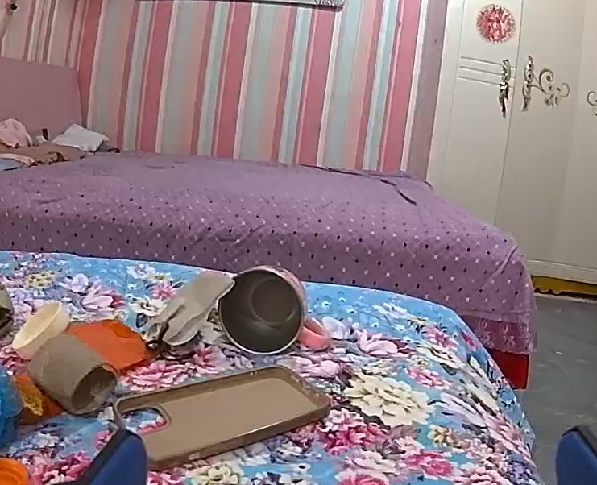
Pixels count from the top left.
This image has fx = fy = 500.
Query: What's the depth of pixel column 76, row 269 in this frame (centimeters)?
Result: Around 57.9 cm.
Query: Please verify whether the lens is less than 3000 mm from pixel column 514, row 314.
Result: Yep.
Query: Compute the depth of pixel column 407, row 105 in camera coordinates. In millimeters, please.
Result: Around 2974 mm.
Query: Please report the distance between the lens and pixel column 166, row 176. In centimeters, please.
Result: Around 172.0 cm.
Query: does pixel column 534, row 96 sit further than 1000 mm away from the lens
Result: Yep.
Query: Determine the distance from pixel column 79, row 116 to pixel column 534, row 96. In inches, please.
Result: Around 109.5 in.
